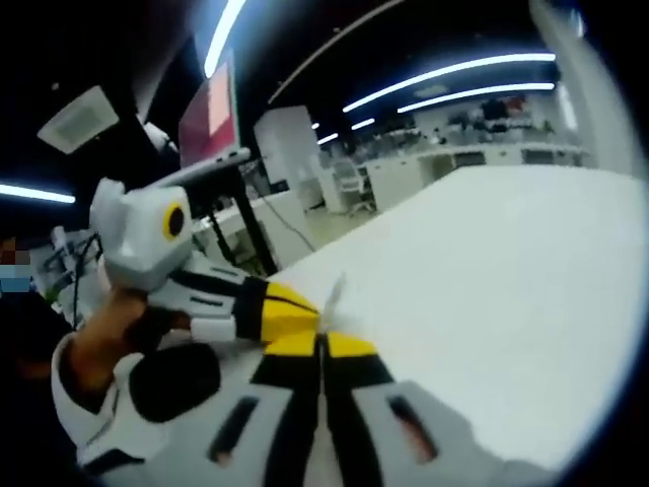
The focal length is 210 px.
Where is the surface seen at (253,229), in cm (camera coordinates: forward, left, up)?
(54.8, 18.6, 2.9)

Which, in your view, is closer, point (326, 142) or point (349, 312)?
point (349, 312)

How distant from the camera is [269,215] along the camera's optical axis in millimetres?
1748

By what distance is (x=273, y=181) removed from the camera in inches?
175.89

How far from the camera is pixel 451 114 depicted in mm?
3601

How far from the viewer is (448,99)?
3448 millimetres

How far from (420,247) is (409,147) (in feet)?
16.180

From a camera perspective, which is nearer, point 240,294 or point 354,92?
point 240,294

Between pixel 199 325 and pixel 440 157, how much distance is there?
2.919 meters

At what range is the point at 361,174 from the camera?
2987mm

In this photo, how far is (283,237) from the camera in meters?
1.847

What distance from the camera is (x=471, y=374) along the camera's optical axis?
8.0 cm

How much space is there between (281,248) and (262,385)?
182.0cm

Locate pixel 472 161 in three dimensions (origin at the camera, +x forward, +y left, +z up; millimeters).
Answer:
(2030, -1849, 975)

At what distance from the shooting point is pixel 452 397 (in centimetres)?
7.4

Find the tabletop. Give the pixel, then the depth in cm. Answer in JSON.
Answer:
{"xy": [487, 274], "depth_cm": 14.9}

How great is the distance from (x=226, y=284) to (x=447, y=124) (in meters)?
5.431

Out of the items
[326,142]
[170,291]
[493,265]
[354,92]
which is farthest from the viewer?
[326,142]
